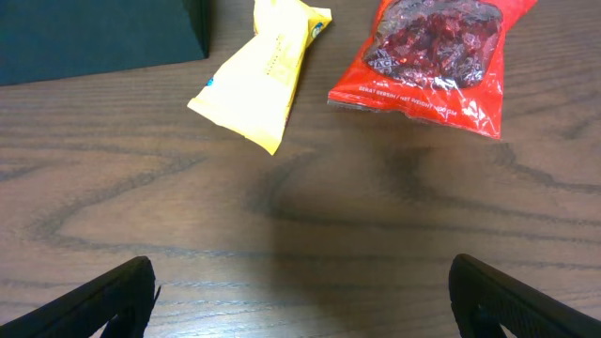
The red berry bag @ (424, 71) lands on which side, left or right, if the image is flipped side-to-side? Left.
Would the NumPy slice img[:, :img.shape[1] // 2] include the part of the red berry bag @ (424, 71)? No.
